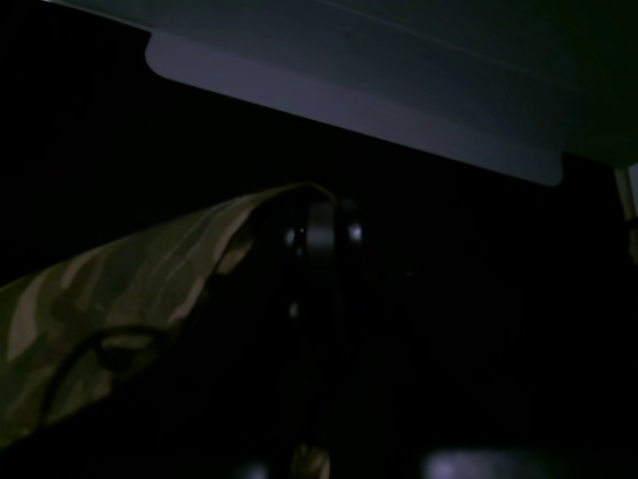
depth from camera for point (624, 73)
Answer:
About 387 mm from the camera.
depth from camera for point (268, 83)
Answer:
About 444 mm from the camera.
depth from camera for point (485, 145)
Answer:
About 500 mm from the camera.
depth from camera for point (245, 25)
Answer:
About 413 mm from the camera.
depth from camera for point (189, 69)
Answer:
About 421 mm from the camera.
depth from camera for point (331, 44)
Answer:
About 416 mm from the camera.
